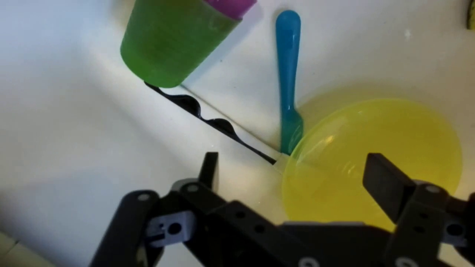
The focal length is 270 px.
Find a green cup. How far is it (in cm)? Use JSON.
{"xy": [177, 30], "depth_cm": 19.4}
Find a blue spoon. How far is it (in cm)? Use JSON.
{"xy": [287, 23], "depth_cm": 24.8}
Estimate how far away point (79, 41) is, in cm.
25.3
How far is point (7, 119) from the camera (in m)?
0.287
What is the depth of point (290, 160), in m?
0.299
